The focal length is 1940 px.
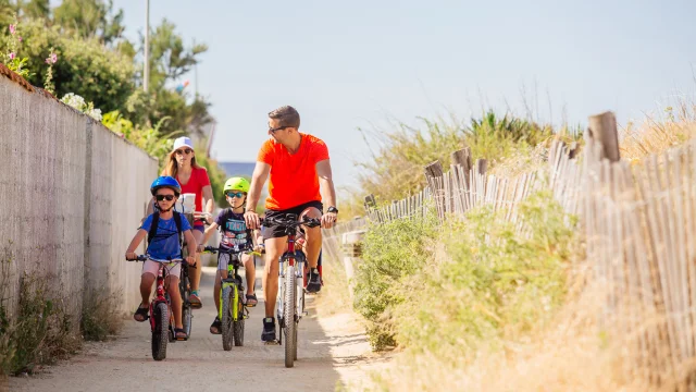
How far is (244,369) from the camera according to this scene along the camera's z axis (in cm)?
1533

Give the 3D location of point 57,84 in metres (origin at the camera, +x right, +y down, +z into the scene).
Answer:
(-7.32, -2.80, 48.70)

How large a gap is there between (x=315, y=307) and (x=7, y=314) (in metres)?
14.0

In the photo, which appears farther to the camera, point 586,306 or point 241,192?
point 241,192

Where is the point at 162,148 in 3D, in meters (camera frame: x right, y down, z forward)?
(-3.86, -0.98, 40.28)

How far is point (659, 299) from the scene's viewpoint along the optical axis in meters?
9.49

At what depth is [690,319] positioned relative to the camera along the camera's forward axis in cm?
932

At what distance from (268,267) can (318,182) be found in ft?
2.73

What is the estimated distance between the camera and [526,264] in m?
11.0

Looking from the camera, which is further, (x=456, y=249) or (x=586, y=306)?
(x=456, y=249)

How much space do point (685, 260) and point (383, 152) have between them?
19.0m

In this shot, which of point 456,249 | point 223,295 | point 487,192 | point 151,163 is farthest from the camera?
point 151,163

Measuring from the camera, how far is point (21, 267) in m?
14.5

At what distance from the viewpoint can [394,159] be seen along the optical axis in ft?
92.3

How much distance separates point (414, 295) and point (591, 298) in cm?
458

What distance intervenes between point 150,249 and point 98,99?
3286 centimetres

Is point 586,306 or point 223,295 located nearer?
point 586,306

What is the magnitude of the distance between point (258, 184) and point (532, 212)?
15.4 ft

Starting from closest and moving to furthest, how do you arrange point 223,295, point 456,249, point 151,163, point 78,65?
point 456,249 → point 223,295 → point 151,163 → point 78,65

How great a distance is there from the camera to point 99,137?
66.7 feet

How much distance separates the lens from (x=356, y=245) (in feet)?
75.3

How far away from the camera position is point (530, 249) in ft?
36.1

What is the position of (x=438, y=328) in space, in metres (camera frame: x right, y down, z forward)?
(0.54, 0.79, 11.54)
